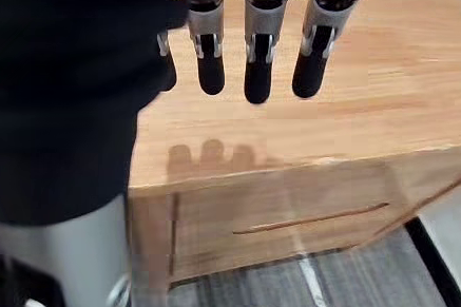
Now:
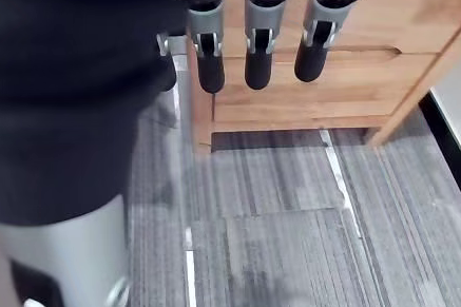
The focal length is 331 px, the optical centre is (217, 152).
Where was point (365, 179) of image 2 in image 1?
[347, 299]
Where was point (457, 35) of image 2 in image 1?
[455, 184]
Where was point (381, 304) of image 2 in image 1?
out of view
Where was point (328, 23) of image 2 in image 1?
on the gripper
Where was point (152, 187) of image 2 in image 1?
out of view
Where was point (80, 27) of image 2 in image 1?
on the gripper
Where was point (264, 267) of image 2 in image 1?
out of view
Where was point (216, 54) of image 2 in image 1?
on the gripper
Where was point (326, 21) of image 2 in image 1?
on the gripper
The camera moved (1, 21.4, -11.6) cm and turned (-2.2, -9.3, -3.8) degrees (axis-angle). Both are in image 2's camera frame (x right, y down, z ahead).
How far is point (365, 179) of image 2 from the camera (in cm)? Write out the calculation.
Match in image 1: (347, 299)
Lens distortion: small
With the camera's turn undone = (347, 299) rotated by (2.2, 9.3, 3.8) degrees = (400, 306)
Shift in y = 306 - 179 = 127 px
Pixels from centre = 306 - 152 = 154 px
Depth = (focal length · move down - pixels from centre · move ahead) / shift = (331 · 21.4 - 154 · (-11.6)) / 127 = (7083.4 - (-1786.4)) / 127 = 8869.8 / 127 = 69.8 cm
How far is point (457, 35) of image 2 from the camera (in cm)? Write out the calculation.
Match in image 1: (455, 184)
Lens distortion: small
With the camera's turn undone = (455, 184) rotated by (2.2, 9.3, 3.8) degrees = (544, 195)
Shift in y = 195 - 35 = 160 px
Pixels from centre = 195 - 152 = 43 px
Depth = (focal length · move down - pixels from centre · move ahead) / shift = (331 · 21.4 - 43 · (-11.6)) / 160 = (7083.4 - (-498.8)) / 160 = 7582.2 / 160 = 47.4 cm
